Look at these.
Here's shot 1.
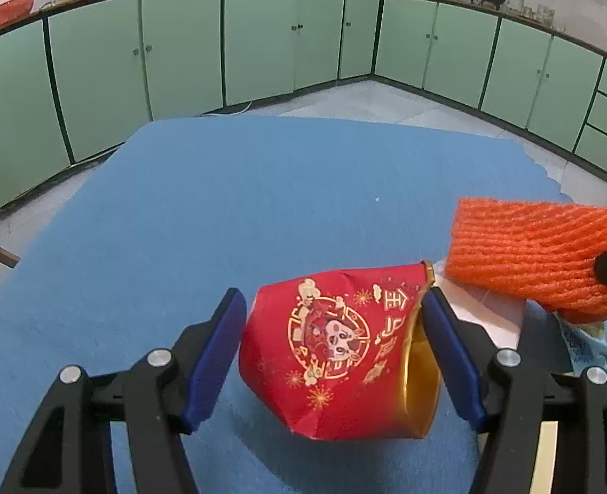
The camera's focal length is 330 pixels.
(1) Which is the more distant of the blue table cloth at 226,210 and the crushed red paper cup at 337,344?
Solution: the blue table cloth
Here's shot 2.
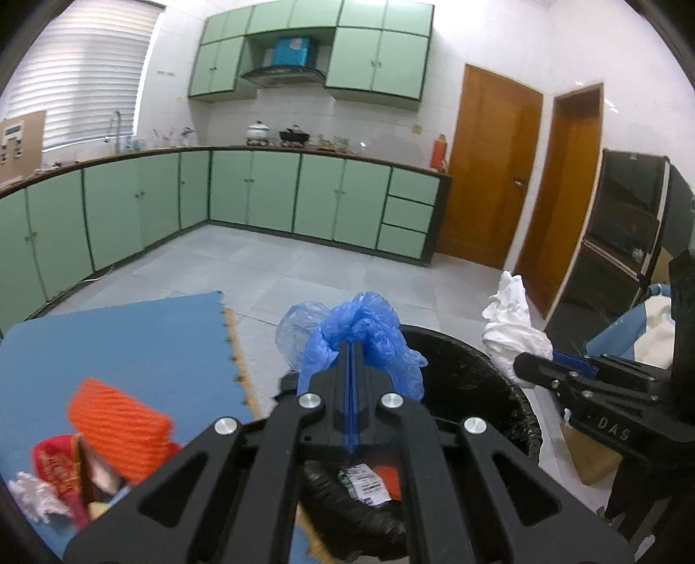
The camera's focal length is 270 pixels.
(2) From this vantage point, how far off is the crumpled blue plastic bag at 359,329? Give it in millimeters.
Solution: 127 millimeters
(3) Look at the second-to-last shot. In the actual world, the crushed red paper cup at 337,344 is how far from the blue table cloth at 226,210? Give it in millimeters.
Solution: 197 millimeters
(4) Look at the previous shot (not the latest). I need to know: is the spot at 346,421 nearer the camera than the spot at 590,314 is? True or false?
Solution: true
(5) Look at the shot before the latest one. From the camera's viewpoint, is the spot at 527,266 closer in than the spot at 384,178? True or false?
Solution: true
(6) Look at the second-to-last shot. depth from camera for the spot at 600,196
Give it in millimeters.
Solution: 1261 millimeters
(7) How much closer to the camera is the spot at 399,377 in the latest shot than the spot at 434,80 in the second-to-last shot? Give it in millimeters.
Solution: 1882 millimeters
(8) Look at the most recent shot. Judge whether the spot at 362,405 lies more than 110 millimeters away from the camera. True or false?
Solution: false
